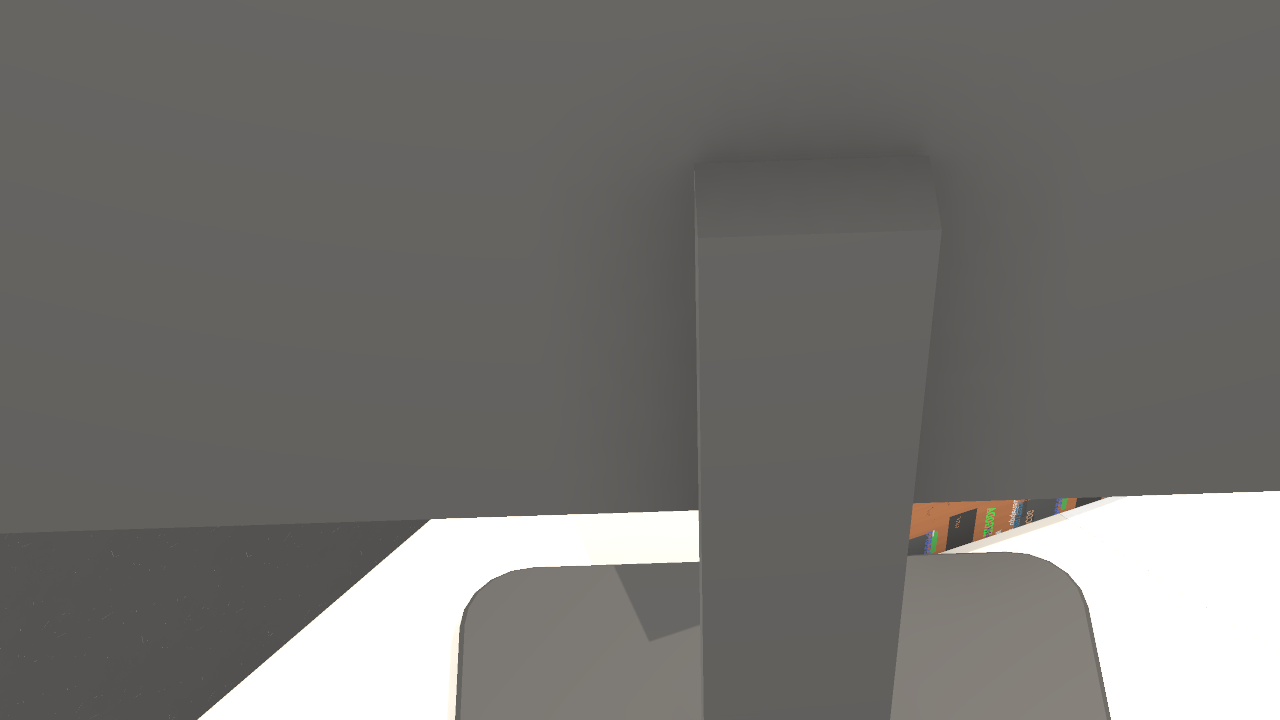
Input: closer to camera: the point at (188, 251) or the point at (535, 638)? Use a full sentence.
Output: Depth-wise, of the point at (188, 251) and the point at (535, 638), the nearer is the point at (188, 251).
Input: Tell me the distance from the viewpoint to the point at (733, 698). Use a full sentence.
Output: From the viewpoint of this photo, the point at (733, 698) is 24.0 in away.
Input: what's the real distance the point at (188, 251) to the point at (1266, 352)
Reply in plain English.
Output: Straight-line distance, the point at (188, 251) to the point at (1266, 352): 10.8 in.
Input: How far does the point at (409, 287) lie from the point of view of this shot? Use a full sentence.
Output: The picture puts the point at (409, 287) at a depth of 20.5 in.
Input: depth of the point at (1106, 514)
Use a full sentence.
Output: Along the camera's viewing axis, the point at (1106, 514) is 30.3 in out.
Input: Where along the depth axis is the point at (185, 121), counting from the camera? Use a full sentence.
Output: Looking through the camera, the point at (185, 121) is about 18.9 in away.
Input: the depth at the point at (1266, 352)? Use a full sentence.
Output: Looking through the camera, the point at (1266, 352) is about 21.4 in away.
